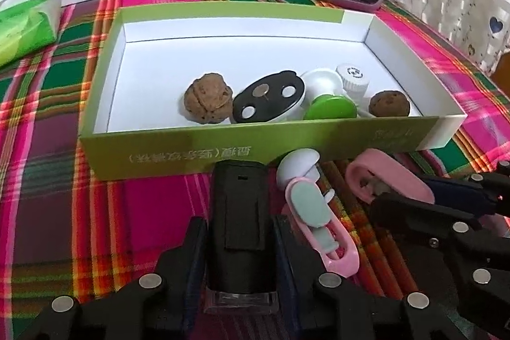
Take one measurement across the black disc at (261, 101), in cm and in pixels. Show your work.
True span ≈ 4.7 cm
Edge pixels: (231, 116), (302, 81)
Apparent span = √((302 - 231)² + (116 - 81)²) = 79 px
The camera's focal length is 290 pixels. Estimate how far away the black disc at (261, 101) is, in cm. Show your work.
Distance = focal length × true span / apparent span = 290 × 4.7 / 79 = 17.3 cm
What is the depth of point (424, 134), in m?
0.166
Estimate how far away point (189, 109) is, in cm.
16.5
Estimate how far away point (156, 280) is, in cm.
7.8
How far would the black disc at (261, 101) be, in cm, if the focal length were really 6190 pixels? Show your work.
Distance = focal length × true span / apparent span = 6190 × 4.7 / 79 = 368.3 cm
